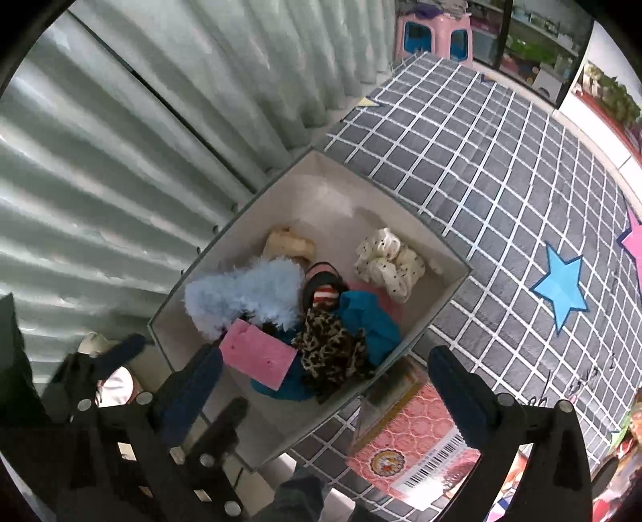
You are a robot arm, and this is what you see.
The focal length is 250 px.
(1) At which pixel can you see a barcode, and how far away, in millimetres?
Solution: <435, 459>, 113 mm
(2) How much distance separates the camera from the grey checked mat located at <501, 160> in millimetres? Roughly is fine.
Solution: around 281 mm
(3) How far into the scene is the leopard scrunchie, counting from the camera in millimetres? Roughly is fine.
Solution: around 202 mm
